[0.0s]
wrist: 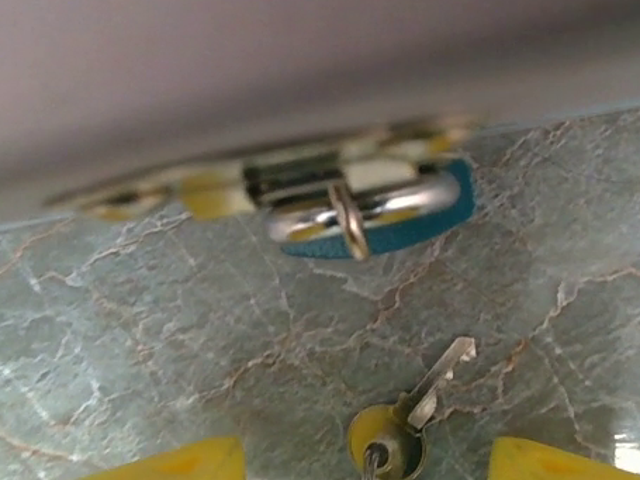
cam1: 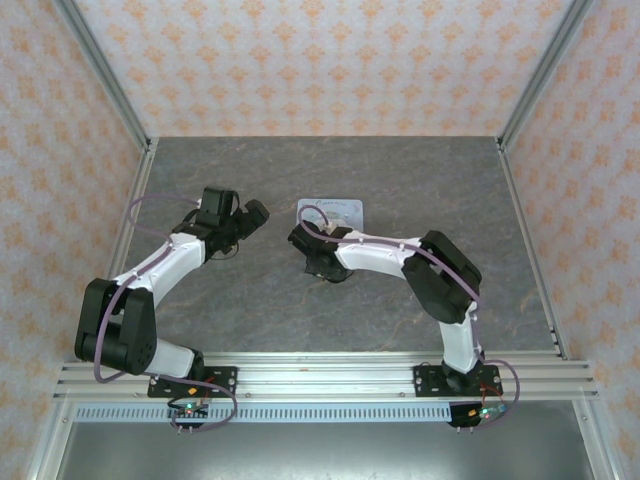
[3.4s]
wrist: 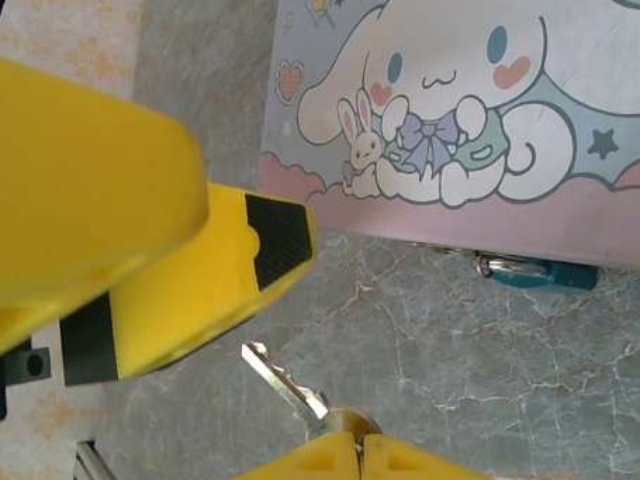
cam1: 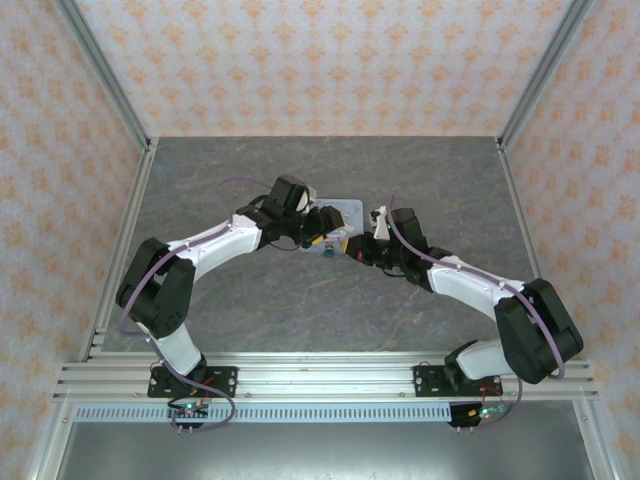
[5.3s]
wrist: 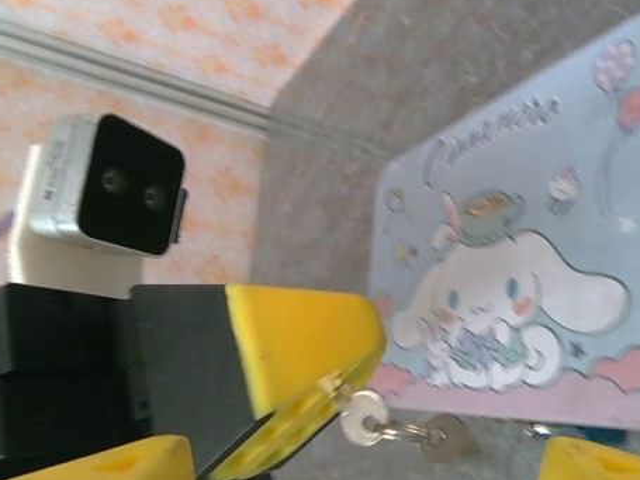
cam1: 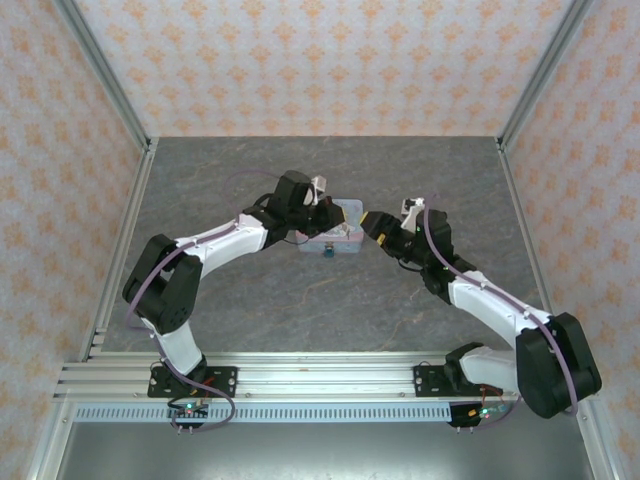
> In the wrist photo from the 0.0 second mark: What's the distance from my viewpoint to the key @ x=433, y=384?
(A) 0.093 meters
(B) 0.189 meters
A
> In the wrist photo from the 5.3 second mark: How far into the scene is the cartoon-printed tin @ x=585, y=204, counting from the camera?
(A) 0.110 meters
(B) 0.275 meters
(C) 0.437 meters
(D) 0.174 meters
D
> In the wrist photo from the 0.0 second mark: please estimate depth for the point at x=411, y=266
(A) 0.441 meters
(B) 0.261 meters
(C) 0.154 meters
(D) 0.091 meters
D
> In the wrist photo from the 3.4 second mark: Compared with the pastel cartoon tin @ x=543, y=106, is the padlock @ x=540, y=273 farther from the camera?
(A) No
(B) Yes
B
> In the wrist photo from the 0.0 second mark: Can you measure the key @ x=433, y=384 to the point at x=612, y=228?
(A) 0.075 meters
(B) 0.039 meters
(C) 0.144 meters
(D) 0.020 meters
B
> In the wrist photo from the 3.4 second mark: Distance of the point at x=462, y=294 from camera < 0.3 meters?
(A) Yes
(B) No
A
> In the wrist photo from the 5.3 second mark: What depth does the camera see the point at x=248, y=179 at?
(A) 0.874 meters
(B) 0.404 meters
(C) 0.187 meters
A
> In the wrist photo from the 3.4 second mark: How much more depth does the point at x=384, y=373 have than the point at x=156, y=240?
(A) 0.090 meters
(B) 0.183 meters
B
